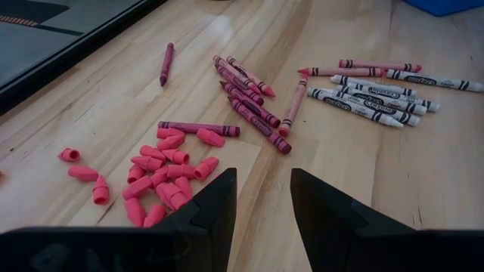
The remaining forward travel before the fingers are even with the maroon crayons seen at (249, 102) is 14.7 centimetres.
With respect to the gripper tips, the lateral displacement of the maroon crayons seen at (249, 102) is 0.4 centimetres left.
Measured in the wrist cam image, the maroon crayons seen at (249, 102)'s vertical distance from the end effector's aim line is 0.5 centimetres up.
